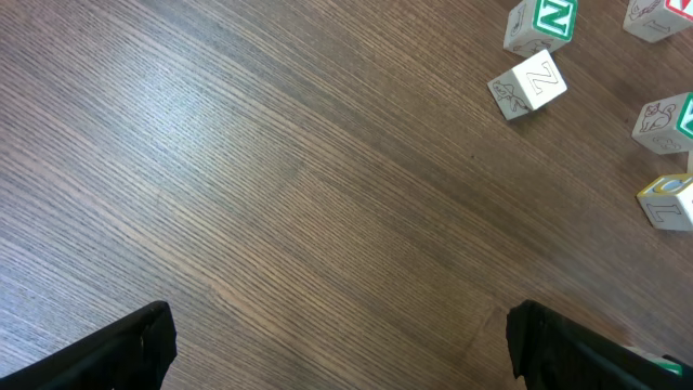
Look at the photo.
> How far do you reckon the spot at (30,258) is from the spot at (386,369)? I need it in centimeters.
roughly 22.1 centimeters
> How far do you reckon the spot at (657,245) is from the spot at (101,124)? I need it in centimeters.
roughly 40.3 centimeters
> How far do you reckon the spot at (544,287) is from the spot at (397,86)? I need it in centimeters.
roughly 17.9 centimeters
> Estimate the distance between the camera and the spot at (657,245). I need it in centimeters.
roughly 27.3 centimeters
